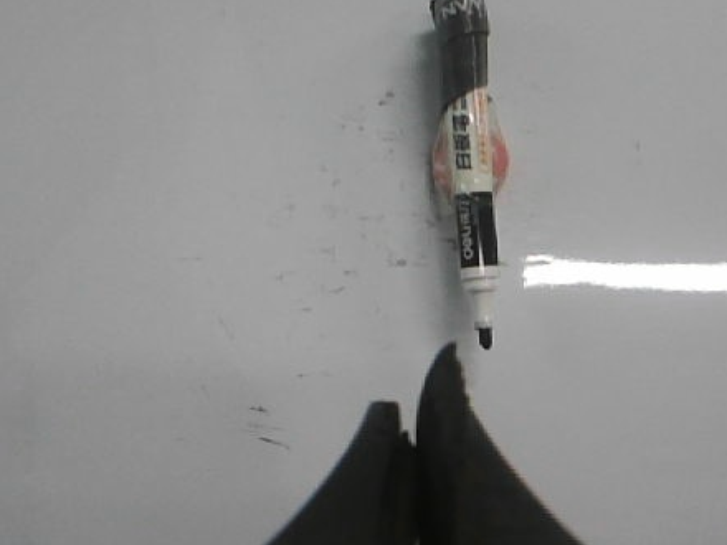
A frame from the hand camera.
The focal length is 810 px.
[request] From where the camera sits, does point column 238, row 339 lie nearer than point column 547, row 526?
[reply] no
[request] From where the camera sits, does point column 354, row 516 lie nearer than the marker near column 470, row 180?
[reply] yes
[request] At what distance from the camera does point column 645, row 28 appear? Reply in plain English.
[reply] The camera is 31.6 centimetres from point column 645, row 28.
